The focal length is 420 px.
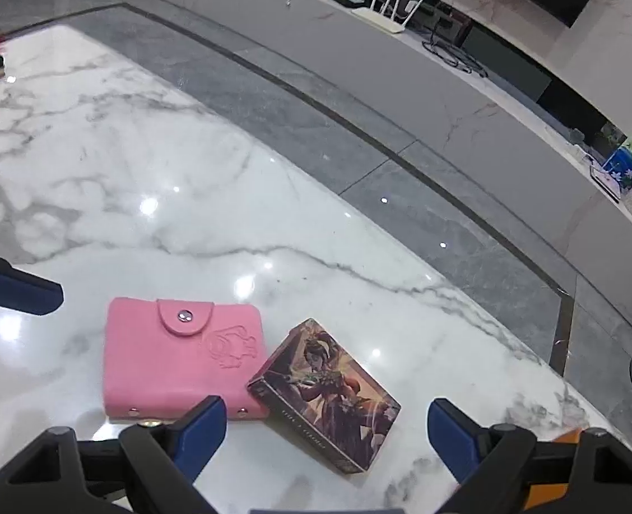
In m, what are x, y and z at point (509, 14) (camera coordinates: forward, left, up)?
(1.361, -0.752, 1.015)

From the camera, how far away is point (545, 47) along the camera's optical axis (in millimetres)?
1363

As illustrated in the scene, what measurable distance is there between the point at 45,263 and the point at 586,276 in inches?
74.13

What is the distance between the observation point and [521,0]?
1.303m

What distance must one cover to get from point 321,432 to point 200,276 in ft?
0.512

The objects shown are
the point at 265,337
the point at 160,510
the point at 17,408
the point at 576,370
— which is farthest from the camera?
the point at 576,370

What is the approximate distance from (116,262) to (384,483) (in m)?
0.264

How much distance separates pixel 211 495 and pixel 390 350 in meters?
0.188

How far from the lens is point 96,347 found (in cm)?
26.0

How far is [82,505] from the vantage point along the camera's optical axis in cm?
5.3

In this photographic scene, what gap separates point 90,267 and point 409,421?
0.279m

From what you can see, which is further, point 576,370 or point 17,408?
point 576,370

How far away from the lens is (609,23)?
1.162 meters

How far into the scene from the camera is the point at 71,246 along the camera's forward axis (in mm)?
301

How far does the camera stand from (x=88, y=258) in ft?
0.990

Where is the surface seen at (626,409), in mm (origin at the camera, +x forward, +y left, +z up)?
(1125, -1119, -515)

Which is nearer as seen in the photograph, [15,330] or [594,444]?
[594,444]

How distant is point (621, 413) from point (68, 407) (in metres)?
1.568

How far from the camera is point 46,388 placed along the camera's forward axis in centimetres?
22.5

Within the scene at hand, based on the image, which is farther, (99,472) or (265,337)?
(265,337)

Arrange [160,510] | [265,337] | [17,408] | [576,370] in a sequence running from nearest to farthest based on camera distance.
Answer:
[160,510]
[17,408]
[265,337]
[576,370]

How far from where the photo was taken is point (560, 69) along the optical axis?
1381mm

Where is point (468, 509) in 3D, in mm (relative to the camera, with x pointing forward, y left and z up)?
(57, -25, -42)
